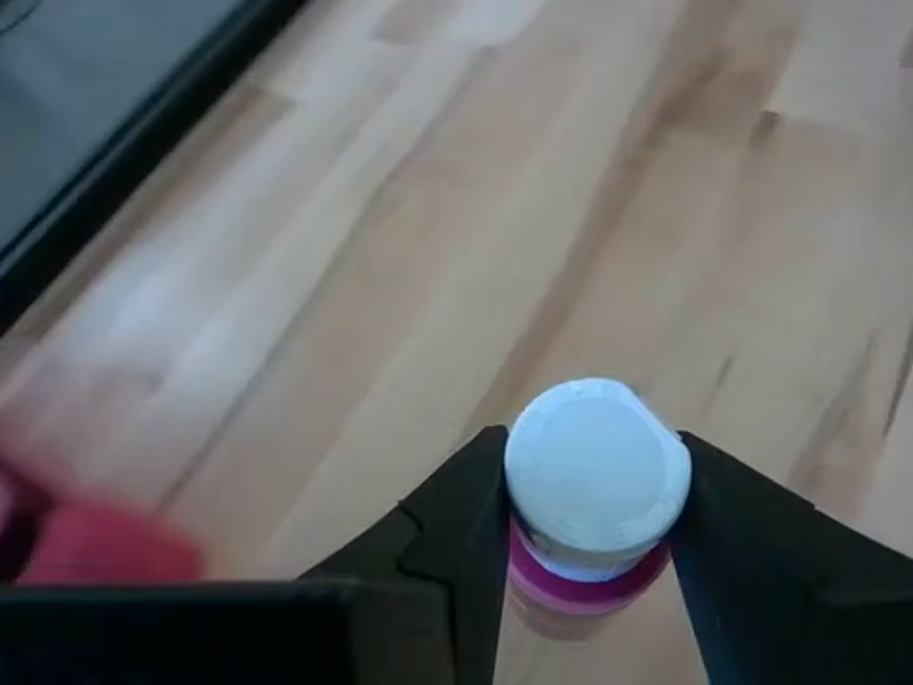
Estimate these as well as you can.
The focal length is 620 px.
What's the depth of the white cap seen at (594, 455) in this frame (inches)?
3.4 inches
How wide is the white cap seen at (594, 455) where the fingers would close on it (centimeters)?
2.7 centimeters
